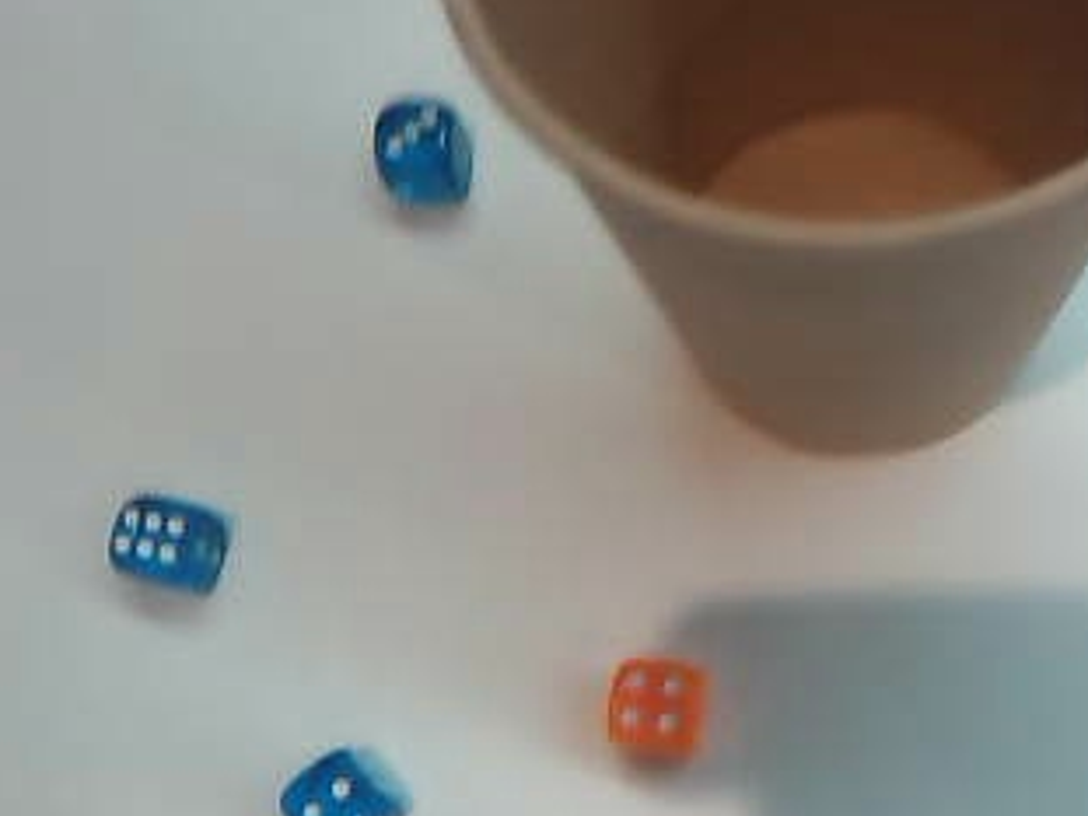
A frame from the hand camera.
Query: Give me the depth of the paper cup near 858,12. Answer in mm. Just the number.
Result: 209
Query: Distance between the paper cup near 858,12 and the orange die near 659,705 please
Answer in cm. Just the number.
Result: 9.5
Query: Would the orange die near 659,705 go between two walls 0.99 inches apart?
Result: yes
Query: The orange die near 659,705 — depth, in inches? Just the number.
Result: 8.1
